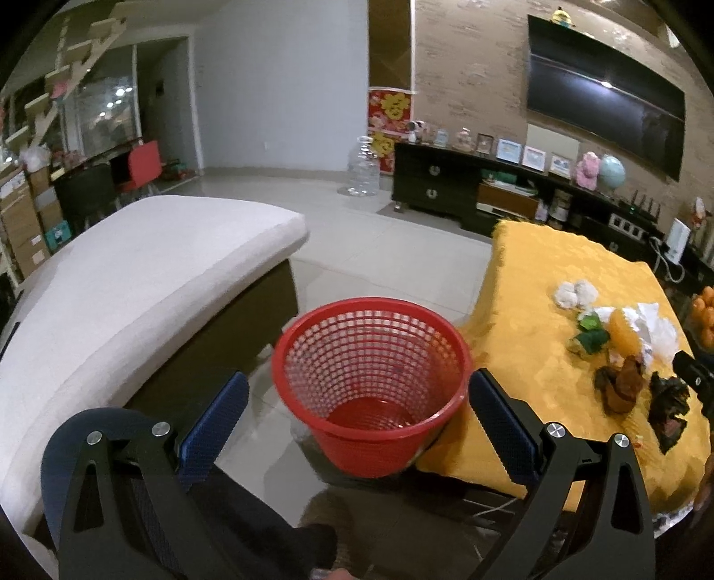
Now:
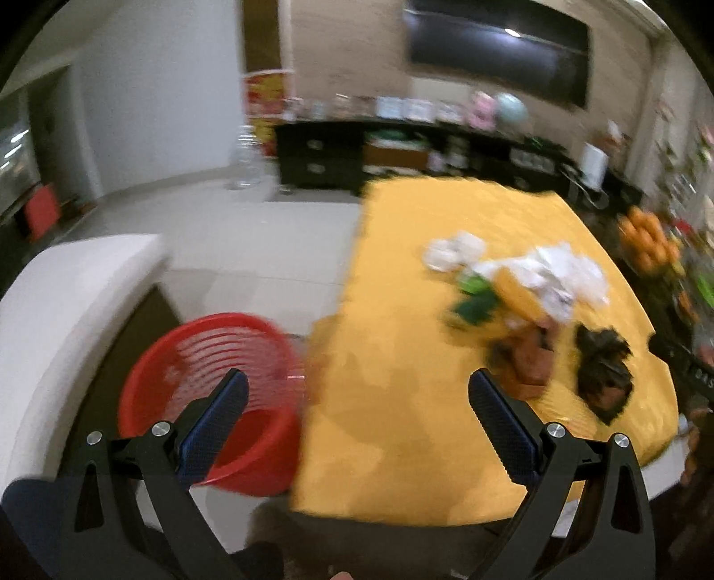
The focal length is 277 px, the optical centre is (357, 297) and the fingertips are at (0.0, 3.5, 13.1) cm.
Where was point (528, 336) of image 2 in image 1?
[626, 368]
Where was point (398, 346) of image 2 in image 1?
[535, 358]
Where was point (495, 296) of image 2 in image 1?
[607, 332]
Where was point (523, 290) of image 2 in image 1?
[630, 329]
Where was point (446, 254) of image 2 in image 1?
[570, 295]
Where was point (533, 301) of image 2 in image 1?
[636, 339]
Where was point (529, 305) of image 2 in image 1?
[633, 341]
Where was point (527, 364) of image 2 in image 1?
[627, 387]
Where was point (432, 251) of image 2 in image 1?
[560, 289]
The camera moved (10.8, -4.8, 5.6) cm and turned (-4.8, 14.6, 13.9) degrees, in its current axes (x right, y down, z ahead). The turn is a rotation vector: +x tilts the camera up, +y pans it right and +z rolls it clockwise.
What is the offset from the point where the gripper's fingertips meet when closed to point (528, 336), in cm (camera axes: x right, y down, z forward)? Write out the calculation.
In image 1: (626, 368)
Lens distortion: too large to triangulate
Estimated depth ~ 21.9 cm
Right of the camera ~ 15.9 cm
Down from the camera ~ 3.6 cm
Offset = (right, down, depth) - fingertips = (15.9, 3.6, 21.9) - (0.0, 3.5, 13.1) = (15.9, 0.1, 8.8) cm
Between the fingers? no
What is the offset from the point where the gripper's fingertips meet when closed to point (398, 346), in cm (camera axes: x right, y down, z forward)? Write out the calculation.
In image 1: (535, 358)
Lens distortion: too large to triangulate
Estimated depth ~ 27.8 cm
Right of the camera = (x - centre x) * depth / focal length = (398 - 357) * 27.8 / 277 = 4.1 cm
Down from the camera = (y - centre y) * depth / focal length = (346 - 297) * 27.8 / 277 = 4.9 cm
Offset = (right, down, depth) - fingertips = (4.1, 4.9, 27.8) - (0.0, 3.5, 13.1) = (4.1, 1.4, 14.7) cm
Between the fingers? no
